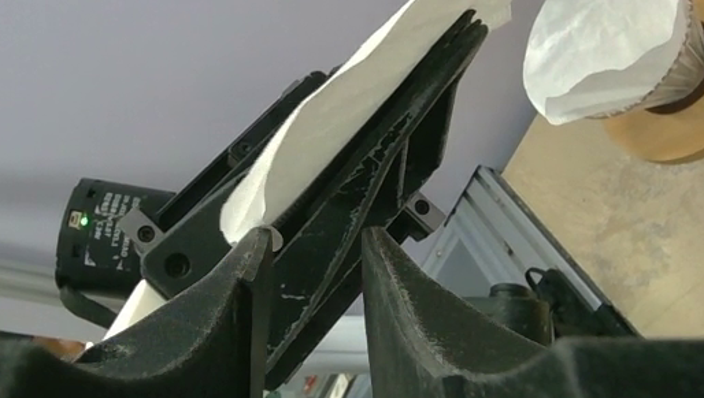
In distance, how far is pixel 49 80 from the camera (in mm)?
584

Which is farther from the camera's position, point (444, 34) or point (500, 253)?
point (500, 253)

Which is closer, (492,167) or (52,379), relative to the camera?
(52,379)

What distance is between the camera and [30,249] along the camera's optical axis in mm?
688

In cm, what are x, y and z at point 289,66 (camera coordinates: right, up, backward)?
(-6.8, 14.4, -63.6)

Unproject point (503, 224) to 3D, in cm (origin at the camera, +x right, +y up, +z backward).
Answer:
(17.7, -3.0, -71.1)

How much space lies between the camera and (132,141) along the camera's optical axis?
642 mm

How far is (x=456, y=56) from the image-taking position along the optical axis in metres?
0.16

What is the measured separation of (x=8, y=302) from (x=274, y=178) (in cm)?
69.1

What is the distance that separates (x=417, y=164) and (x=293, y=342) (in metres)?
0.08

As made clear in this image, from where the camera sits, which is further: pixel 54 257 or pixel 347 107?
pixel 54 257

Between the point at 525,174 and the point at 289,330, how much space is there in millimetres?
566

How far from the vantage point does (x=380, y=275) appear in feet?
0.36

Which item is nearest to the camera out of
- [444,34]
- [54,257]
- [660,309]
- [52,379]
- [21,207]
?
[52,379]

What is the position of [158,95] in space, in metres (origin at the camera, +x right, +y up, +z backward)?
(-0.207, 0.111, -0.619)

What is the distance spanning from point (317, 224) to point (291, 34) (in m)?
0.47

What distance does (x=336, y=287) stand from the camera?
0.672 feet

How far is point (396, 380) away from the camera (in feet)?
0.28

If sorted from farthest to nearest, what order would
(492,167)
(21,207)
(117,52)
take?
(492,167) → (21,207) → (117,52)

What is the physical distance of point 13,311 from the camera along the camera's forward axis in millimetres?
763

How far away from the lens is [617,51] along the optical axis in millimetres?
331

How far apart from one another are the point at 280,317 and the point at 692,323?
42.1 cm

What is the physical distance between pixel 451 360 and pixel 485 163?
0.73 meters
